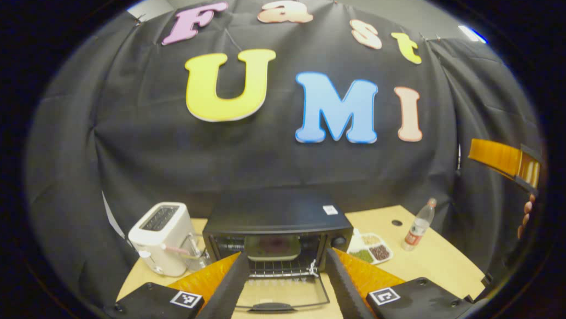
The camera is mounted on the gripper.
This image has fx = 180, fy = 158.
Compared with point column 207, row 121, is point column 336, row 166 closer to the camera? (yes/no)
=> No
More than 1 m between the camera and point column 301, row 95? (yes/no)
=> No
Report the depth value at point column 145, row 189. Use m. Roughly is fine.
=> 0.60 m
